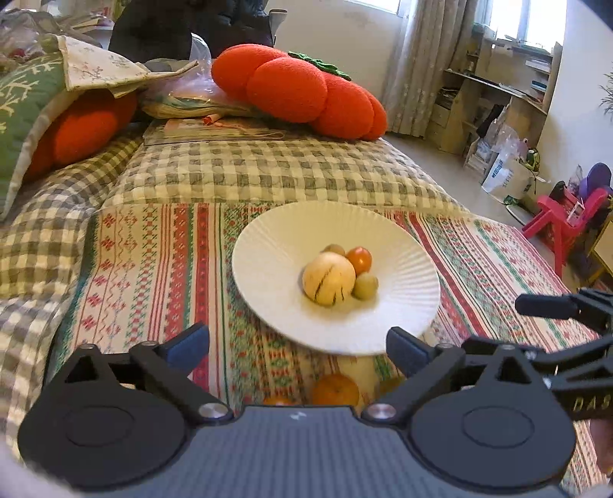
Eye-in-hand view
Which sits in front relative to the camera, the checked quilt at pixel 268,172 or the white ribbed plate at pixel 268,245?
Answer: the white ribbed plate
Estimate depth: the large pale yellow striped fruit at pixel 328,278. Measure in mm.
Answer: 264 millimeters
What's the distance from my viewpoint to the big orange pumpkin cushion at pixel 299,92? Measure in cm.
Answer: 39.2 centimeters
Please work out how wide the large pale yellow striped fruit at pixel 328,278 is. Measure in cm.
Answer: 5.5 centimeters
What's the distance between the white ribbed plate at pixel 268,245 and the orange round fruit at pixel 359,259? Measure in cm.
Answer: 9.9 centimeters
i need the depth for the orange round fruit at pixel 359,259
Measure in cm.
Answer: 30.1 centimeters
